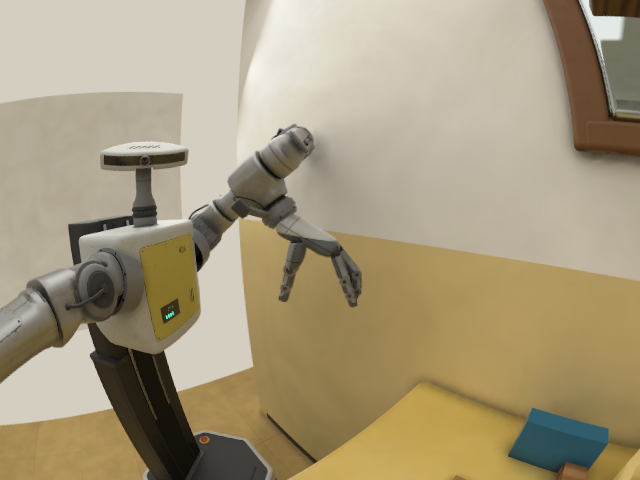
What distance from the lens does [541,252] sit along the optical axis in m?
0.378

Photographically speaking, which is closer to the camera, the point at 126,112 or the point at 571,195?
the point at 571,195

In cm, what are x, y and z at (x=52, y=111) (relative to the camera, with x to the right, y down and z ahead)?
(-275.4, -132.3, 165.8)

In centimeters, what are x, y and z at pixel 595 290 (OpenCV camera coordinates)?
(46.8, 8.6, 29.7)

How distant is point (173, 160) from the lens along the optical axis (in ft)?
1.764

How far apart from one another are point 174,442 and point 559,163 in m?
1.324

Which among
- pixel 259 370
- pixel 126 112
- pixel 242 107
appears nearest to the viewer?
pixel 242 107

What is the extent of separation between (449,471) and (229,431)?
4.642 feet

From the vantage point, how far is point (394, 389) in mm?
672

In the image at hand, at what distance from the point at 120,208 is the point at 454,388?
10.237ft

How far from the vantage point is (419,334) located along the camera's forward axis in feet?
1.970

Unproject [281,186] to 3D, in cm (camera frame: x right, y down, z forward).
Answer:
(-6.3, -8.8, 44.7)

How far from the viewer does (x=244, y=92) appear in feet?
3.703

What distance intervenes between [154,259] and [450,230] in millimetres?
619

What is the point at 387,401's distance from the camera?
69.4 centimetres

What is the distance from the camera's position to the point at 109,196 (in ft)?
7.476

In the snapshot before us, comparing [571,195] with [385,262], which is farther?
[385,262]

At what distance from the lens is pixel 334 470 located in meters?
0.359

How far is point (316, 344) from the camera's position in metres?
0.924

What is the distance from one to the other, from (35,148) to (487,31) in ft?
11.432

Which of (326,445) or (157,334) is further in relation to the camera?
(326,445)

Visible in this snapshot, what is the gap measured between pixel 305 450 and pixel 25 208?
128.27 inches

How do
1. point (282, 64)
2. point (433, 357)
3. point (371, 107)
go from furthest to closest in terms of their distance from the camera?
1. point (282, 64)
2. point (371, 107)
3. point (433, 357)
